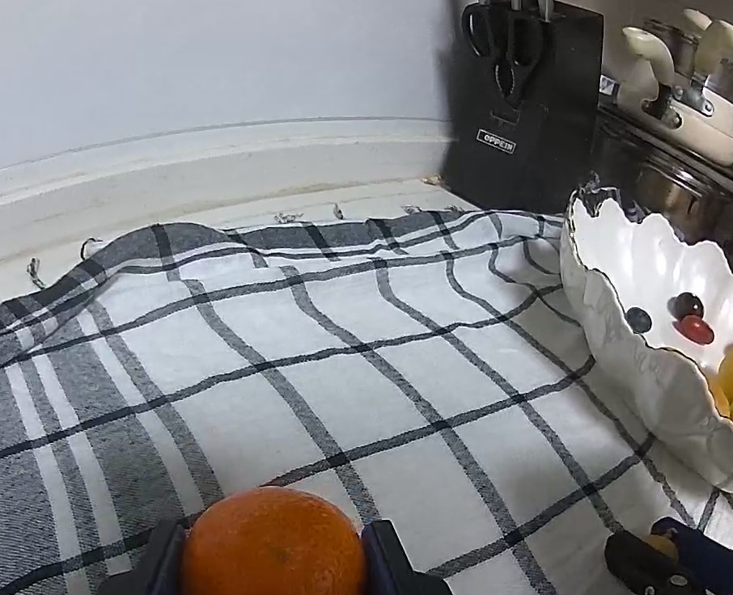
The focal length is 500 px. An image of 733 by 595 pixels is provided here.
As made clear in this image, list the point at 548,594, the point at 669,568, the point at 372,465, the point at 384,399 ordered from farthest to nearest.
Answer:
the point at 384,399 > the point at 372,465 > the point at 548,594 > the point at 669,568

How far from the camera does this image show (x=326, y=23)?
0.374 m

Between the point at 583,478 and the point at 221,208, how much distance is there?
0.312 metres

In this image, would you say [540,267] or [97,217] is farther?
[540,267]

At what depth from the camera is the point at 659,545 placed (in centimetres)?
16.5

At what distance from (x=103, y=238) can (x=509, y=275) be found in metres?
0.296

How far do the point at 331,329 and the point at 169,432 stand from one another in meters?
0.107

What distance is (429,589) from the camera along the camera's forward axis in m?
0.079

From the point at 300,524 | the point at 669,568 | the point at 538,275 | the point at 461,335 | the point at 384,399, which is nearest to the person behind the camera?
the point at 300,524

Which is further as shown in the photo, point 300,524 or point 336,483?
point 336,483

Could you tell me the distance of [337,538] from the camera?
9.6 cm

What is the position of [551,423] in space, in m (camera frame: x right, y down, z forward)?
(0.098, 0.060, 0.241)

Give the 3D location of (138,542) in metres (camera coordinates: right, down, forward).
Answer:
(-0.078, 0.084, 0.144)

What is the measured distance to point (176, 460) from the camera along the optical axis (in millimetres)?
178

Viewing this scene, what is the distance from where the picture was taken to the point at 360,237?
1.182 feet

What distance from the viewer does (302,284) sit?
0.963 ft

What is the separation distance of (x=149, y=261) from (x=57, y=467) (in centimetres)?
15.1

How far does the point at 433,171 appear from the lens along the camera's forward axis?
0.520 meters

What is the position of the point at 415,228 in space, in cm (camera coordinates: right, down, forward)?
(3.8, -5.4, 38.4)

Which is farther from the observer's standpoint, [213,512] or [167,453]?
[167,453]

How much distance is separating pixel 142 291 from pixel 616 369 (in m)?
0.263

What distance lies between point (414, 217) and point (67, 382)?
28.1 centimetres

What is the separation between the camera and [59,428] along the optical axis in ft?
0.580
